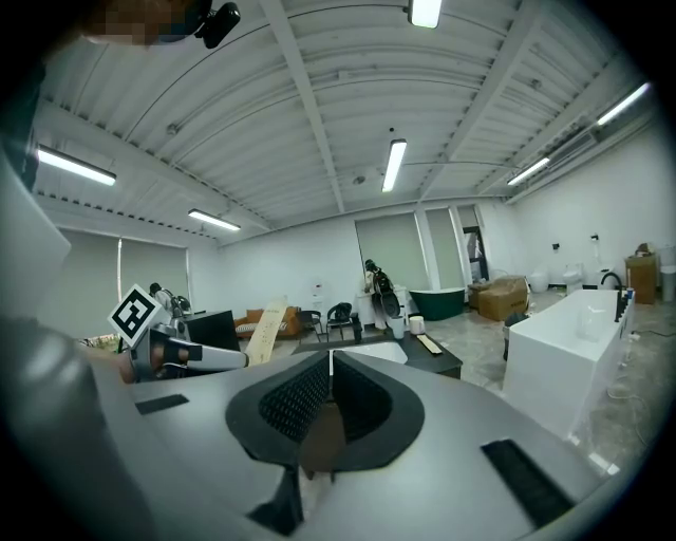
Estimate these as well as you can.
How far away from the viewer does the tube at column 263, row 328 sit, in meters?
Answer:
0.24 m
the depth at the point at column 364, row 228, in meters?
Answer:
3.90 m
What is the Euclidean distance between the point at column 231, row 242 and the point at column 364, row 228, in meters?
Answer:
3.72 m
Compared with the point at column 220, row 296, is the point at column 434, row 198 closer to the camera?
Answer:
yep
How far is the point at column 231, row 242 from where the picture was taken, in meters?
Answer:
4.08 m
